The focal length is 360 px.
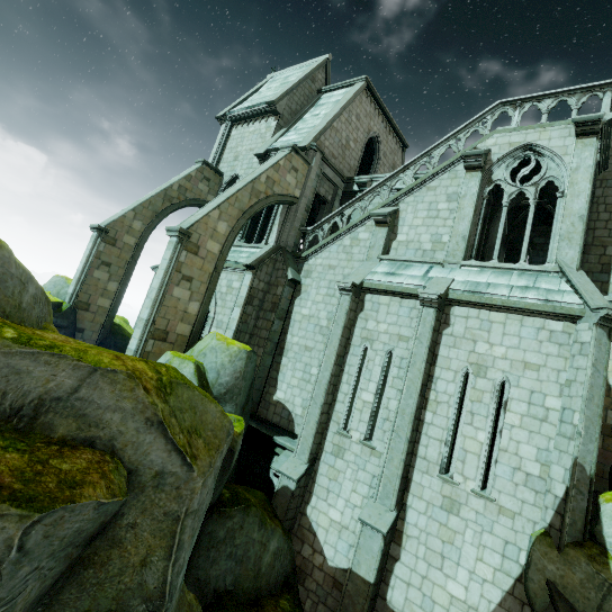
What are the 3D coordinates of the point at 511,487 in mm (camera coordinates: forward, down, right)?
(8996, 4511, 5141)

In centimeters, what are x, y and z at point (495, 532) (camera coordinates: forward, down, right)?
(897, 556, 469)

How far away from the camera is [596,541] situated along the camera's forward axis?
7.83 meters

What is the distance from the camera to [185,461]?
20.3 ft

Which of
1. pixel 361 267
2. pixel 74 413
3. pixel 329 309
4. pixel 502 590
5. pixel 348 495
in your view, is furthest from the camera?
pixel 329 309

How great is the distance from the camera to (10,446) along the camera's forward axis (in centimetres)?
498

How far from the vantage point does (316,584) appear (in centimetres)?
1101

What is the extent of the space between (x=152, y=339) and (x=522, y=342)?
38.1 ft

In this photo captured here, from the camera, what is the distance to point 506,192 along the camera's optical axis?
1189cm

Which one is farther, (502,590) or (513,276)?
(513,276)

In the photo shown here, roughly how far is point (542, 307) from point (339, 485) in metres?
8.05

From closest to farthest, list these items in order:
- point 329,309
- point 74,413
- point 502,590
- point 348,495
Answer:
point 74,413 → point 502,590 → point 348,495 → point 329,309

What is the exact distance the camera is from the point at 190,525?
245 inches

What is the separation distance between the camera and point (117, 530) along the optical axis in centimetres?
548

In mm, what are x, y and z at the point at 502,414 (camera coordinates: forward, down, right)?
(9489, 2866, 5239)

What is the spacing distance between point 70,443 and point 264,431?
9203 millimetres

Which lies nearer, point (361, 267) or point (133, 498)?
point (133, 498)

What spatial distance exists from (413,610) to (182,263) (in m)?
12.2

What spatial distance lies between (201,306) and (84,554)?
369 inches

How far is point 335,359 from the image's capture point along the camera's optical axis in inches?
491

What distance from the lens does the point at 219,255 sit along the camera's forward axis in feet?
46.5

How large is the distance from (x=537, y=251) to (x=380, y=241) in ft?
27.3

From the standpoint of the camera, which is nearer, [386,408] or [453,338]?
[453,338]
